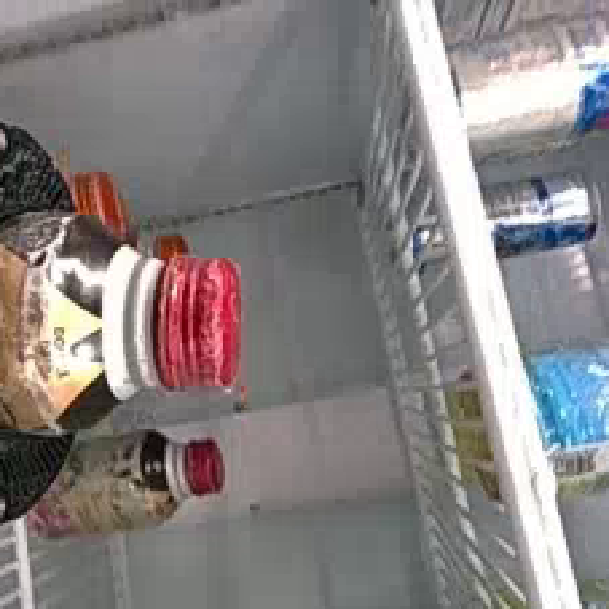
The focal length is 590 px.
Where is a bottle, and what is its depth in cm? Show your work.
Location: (135, 473)
Endpoints: (117, 437), (131, 530)
Size in the image = sqrt((131 - 117)^2 + (530 - 437)^2) = 94 px
True size: about 6.2 cm
Depth = focal length * true size / size in the image = 590 * 6.2 / 94 = 38.9 cm
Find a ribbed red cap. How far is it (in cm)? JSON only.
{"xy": [199, 291], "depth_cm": 15.9}
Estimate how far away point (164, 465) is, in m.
0.38
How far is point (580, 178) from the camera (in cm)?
38.2
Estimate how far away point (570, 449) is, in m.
0.23
